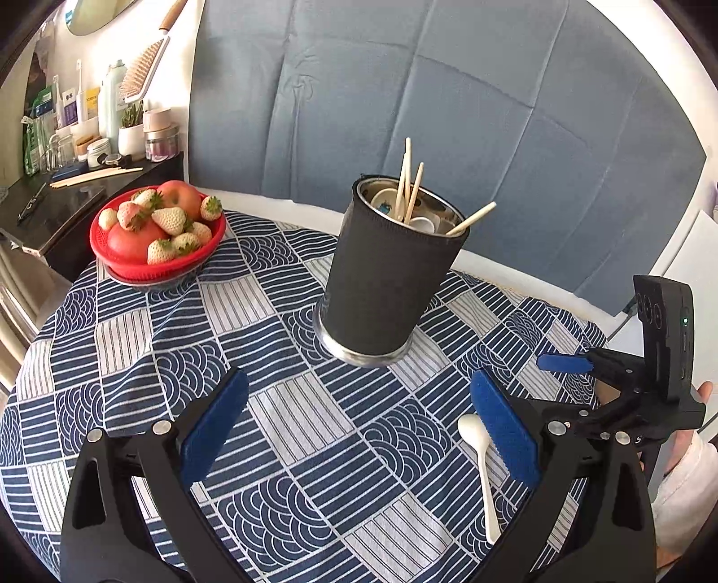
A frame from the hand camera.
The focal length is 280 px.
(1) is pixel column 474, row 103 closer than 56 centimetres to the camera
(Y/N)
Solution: Y
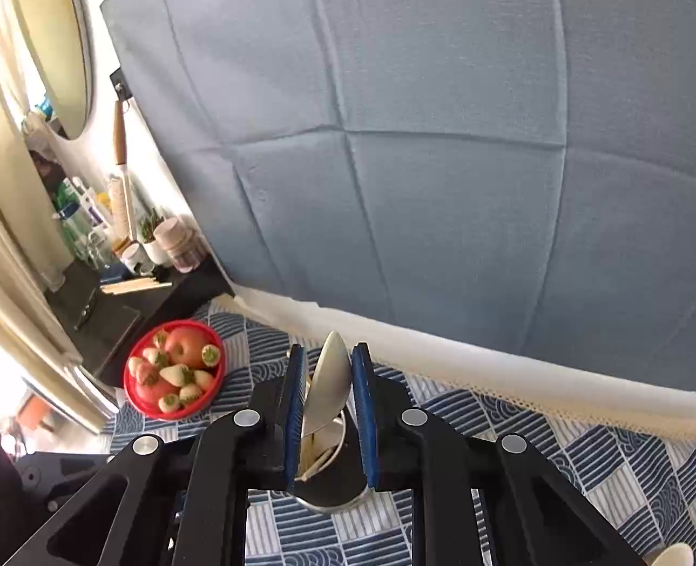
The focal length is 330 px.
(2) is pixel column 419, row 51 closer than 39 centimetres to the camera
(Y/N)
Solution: Y
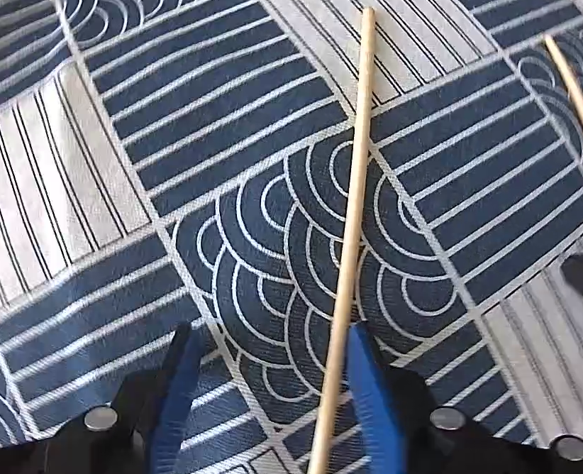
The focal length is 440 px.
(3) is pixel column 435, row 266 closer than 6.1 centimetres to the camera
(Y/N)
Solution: N
